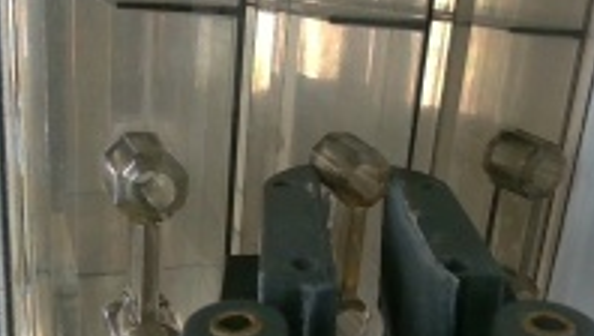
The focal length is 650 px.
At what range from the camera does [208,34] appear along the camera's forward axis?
0.08m

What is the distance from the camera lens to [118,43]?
3.01 inches

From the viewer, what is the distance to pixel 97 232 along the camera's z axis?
0.08m

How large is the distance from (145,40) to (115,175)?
0.02 m

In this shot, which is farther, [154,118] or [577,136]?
[577,136]

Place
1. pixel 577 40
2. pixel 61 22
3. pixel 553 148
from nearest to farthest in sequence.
pixel 61 22, pixel 553 148, pixel 577 40

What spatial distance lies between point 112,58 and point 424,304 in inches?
1.84

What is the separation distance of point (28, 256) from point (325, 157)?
0.04 meters

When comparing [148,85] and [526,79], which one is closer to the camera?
[148,85]

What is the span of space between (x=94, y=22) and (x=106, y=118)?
1.1 cm

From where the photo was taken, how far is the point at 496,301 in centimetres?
7.3

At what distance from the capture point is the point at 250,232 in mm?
91

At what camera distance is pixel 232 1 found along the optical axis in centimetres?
8.1

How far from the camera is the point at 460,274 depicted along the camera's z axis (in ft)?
0.24

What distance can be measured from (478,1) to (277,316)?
0.176 feet

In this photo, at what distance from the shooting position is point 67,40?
0.07 meters

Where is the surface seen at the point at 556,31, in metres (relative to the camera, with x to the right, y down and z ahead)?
(0.047, -0.025, 0.118)

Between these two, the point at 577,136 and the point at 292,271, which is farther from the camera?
the point at 577,136

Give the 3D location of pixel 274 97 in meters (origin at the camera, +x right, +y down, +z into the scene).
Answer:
(-0.003, -0.009, 0.086)

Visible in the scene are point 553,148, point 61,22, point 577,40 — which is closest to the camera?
point 61,22

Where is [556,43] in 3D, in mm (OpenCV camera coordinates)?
(47, -23, 119)

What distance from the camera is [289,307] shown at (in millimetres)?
73
